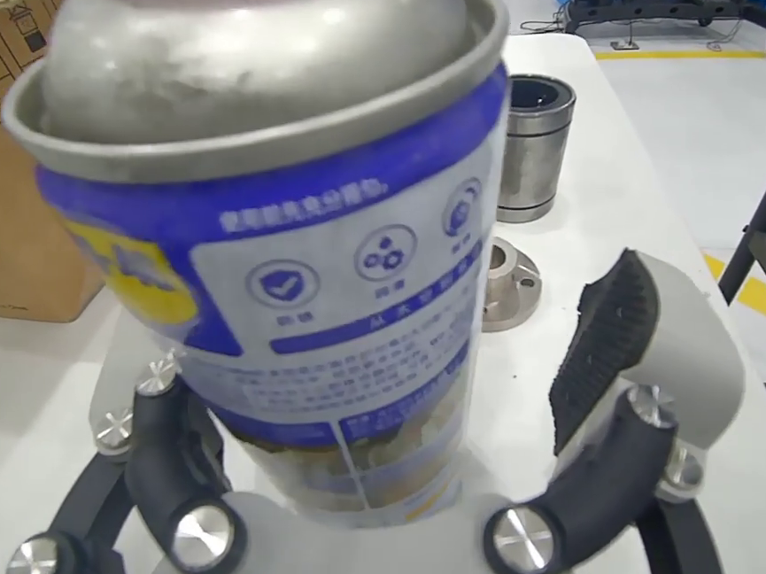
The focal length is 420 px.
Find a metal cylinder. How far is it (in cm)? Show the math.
Location: (541, 168)
Endpoints: (529, 220), (544, 76)
Apparent size = √((544 − 529)² + (220 − 76)²) = 145 px
Physical size ≈ 8.2 cm
Distance = focal length × physical size / apparent size = 420 × 8.2 / 145 = 23.8 cm
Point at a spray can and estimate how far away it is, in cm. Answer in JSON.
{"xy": [261, 117], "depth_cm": 4.2}
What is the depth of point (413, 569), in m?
0.055
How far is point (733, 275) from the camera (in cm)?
55.0
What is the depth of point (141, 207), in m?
0.044
